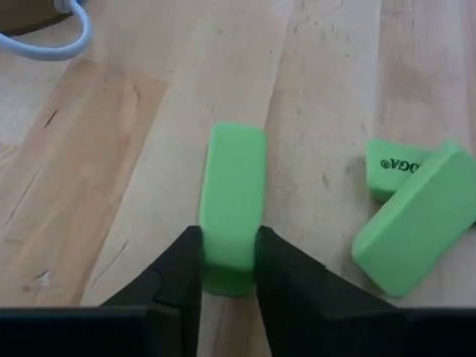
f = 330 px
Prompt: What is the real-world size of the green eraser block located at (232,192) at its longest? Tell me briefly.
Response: Approximately 5.9 cm.

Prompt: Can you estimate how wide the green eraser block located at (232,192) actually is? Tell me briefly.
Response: The green eraser block located at (232,192): about 2.0 cm.

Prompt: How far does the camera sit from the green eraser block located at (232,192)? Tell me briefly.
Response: Roughly 10.8 cm.

